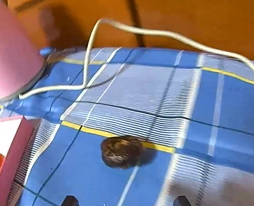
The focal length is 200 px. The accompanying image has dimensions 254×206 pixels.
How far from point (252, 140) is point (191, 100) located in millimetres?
99

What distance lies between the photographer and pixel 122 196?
19.0 centimetres

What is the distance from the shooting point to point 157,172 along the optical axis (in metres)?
0.201

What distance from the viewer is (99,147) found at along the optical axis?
0.241 meters

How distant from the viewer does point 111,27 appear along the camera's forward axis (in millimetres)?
414

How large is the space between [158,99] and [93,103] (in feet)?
0.319

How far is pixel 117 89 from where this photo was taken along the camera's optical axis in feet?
1.030

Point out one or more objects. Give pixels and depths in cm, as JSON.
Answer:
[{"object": "dark fruit", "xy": [123, 151], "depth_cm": 19.8}]

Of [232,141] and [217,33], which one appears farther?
[217,33]

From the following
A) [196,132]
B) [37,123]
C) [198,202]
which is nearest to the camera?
[198,202]

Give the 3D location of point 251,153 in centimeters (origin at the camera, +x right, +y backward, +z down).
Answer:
(14.4, -19.0, 5.1)

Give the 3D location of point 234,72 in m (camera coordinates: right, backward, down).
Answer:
(0.171, -0.287, -0.058)

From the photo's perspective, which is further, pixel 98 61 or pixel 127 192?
pixel 98 61

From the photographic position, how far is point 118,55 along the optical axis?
0.393 metres

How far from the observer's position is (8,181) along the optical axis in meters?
0.215

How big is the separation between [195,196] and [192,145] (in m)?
0.061

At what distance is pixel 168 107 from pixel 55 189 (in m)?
0.180

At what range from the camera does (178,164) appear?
0.202m
